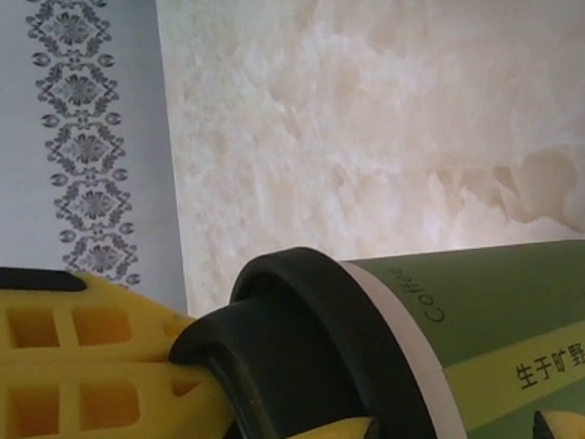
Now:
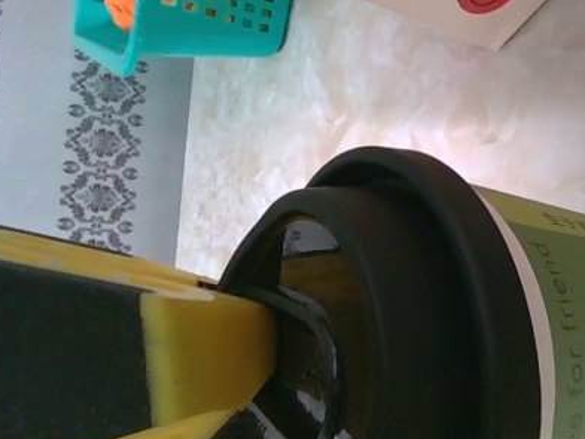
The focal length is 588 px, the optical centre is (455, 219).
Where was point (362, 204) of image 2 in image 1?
moved
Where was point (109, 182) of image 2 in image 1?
[86, 72]
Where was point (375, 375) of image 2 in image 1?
moved
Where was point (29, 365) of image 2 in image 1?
moved
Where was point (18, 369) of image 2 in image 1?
moved
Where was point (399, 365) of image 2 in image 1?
moved
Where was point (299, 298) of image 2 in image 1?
moved
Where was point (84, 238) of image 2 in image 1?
[73, 134]
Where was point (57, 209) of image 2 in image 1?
[37, 106]
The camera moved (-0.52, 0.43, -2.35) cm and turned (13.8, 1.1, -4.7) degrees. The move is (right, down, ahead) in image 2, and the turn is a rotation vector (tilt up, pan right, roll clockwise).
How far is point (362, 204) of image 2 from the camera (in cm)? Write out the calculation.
In image 1: it moved, so can't triangulate
Depth by eye ≈ 10.6 cm
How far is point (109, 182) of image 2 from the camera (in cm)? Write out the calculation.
In image 1: (86, 72)
Lens distortion: too large to triangulate
Depth by eye ≈ 63.3 cm
